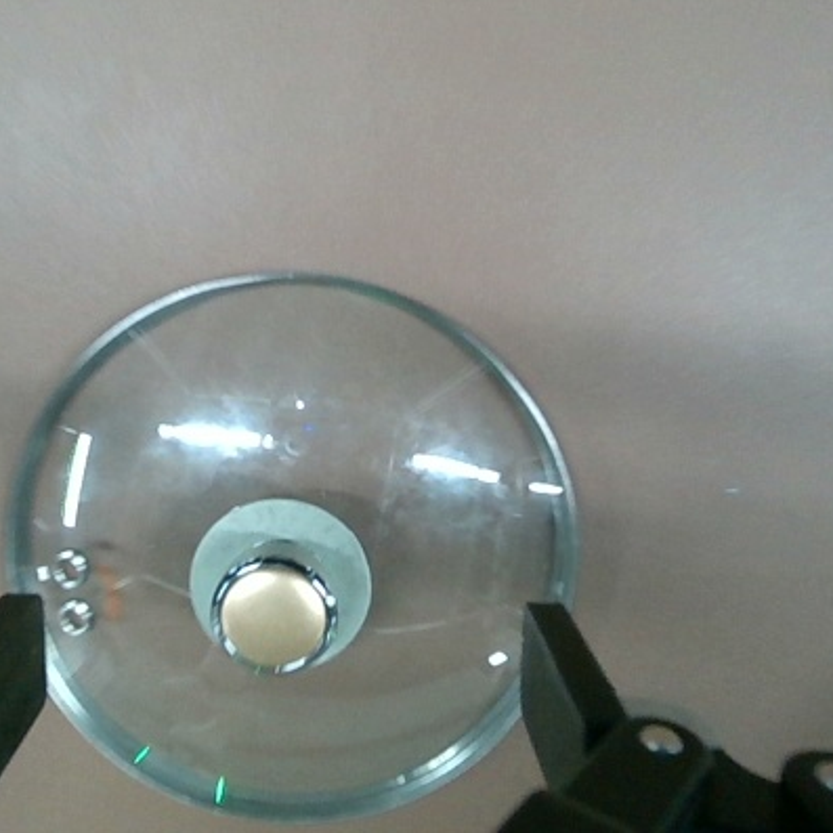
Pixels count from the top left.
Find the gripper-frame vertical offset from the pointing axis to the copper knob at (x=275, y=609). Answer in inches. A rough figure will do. It's 2 in down in the gripper's frame.
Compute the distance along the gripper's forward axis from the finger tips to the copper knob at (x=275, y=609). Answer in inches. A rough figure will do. Roughly 5 in ahead of the tips.
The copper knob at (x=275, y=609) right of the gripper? no
